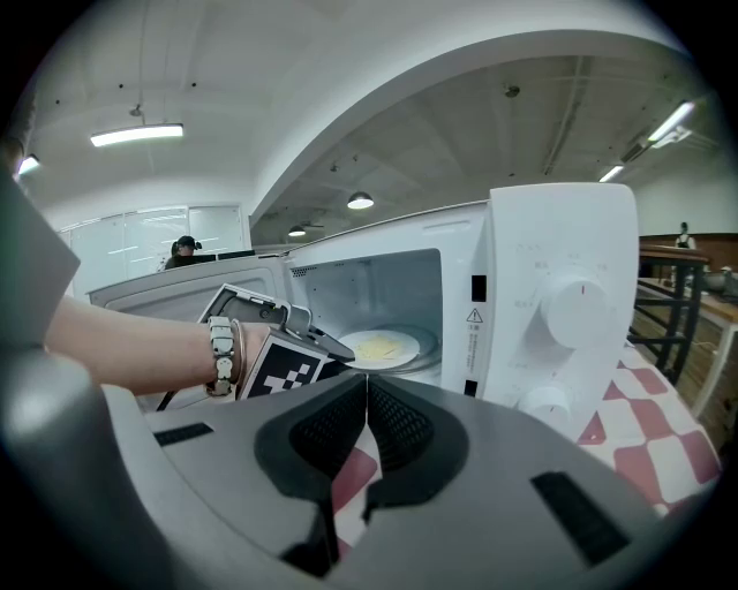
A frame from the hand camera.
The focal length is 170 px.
Operator: Need the farther of the surface at x=325, y=258 and the surface at x=354, y=131 from the camera.
Options: the surface at x=325, y=258 | the surface at x=354, y=131
Robot: the surface at x=354, y=131
Operator: Say the depth of the surface at x=384, y=152.
Options: 3.13m | 1.25m | 1.98m | 4.95m
Robot: 3.13m
Operator: Is the surface at x=405, y=160 or the surface at x=465, y=234 the nearer one?
Options: the surface at x=405, y=160 | the surface at x=465, y=234
Robot: the surface at x=465, y=234
Operator: Which is closer to the camera if you compare the surface at x=300, y=228 and the surface at x=353, y=282?
Options: the surface at x=353, y=282 | the surface at x=300, y=228
Robot: the surface at x=353, y=282
